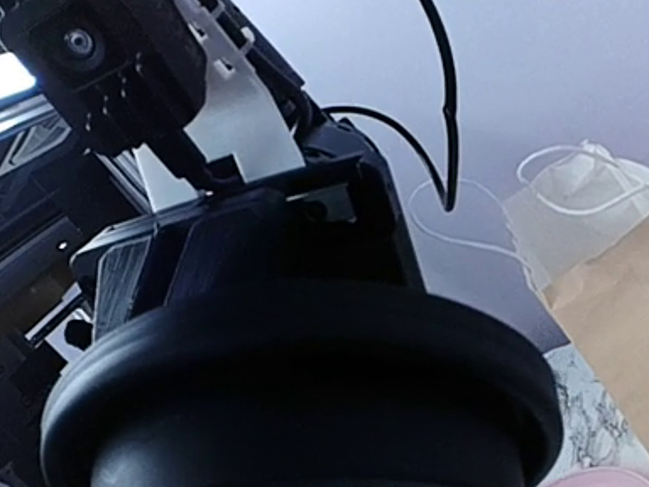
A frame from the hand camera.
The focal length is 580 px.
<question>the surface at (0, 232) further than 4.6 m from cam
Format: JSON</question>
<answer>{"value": false}</answer>
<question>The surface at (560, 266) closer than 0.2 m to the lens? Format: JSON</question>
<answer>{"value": false}</answer>
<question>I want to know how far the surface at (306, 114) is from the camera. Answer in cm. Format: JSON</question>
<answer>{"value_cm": 24}</answer>
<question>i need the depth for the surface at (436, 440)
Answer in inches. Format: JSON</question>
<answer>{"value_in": 3}</answer>
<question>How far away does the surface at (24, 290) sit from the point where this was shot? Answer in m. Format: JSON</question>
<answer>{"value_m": 3.46}</answer>
